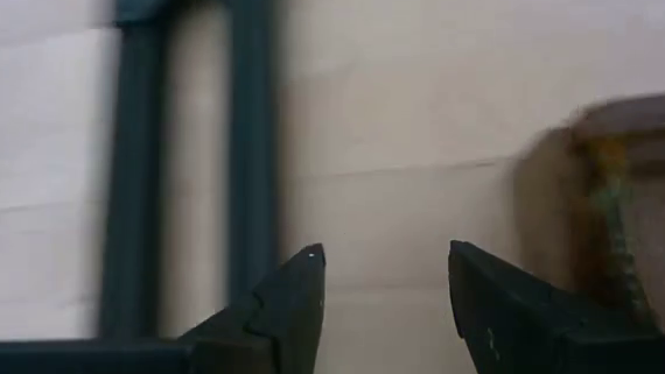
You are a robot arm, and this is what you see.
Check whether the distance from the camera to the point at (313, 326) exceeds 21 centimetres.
Nope.

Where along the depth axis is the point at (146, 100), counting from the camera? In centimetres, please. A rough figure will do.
16 centimetres.

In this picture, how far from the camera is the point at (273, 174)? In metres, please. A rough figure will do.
0.15 metres.

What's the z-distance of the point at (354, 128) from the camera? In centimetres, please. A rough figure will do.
15 centimetres.

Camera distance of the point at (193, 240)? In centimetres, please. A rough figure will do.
16 centimetres.

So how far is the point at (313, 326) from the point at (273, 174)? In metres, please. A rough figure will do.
0.07 metres.

